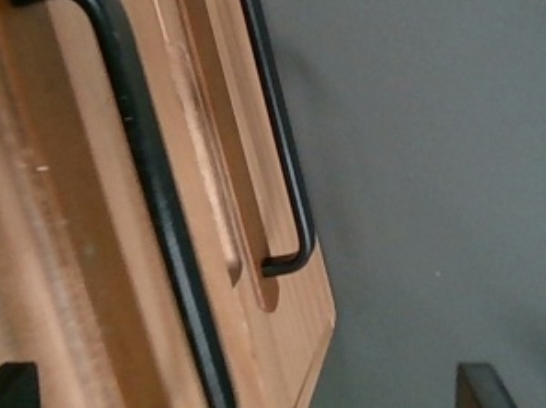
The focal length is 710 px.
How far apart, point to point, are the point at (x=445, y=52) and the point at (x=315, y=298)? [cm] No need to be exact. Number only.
18
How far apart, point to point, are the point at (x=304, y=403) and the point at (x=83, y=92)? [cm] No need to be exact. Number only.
25
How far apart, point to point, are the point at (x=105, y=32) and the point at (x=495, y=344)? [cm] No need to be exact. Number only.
41
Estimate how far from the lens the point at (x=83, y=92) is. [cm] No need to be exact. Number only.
22
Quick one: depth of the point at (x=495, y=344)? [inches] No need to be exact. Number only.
20
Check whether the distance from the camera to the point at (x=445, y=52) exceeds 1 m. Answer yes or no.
No
